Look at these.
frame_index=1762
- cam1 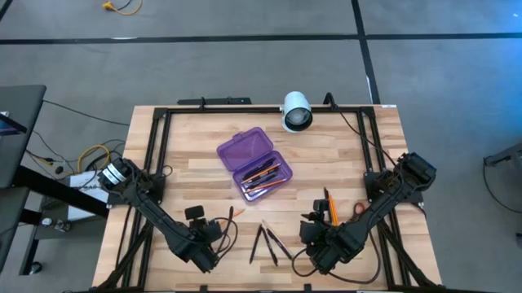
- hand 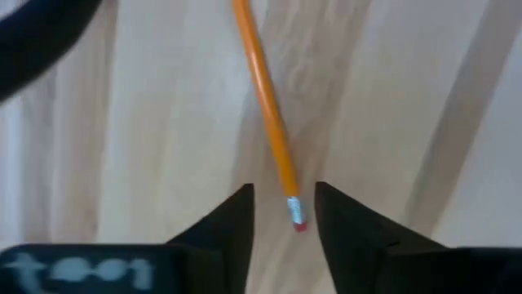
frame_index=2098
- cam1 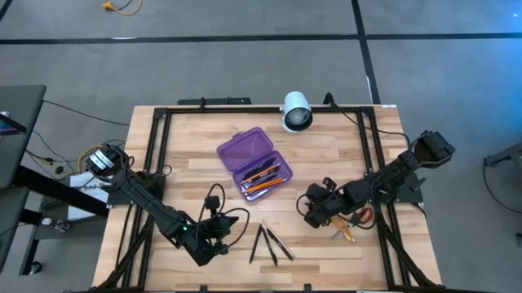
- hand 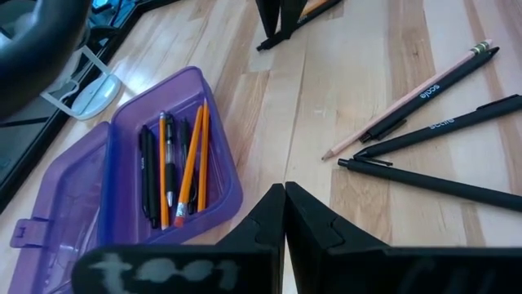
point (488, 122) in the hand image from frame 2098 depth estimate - 20.7 centimetres.
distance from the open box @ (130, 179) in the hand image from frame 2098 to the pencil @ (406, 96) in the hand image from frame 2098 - 31.1 centimetres.
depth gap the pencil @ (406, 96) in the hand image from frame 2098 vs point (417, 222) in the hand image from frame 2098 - 5.2 centimetres.
